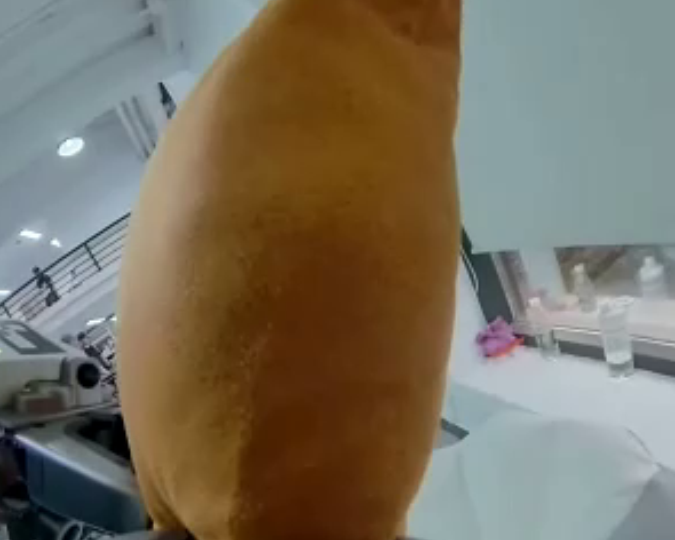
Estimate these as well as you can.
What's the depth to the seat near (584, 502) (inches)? 22.3
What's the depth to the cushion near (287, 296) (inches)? 2.7
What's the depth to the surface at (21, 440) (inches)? 4.1
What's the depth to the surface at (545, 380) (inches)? 39.5
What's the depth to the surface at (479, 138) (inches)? 40.7
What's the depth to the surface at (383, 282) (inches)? 2.8
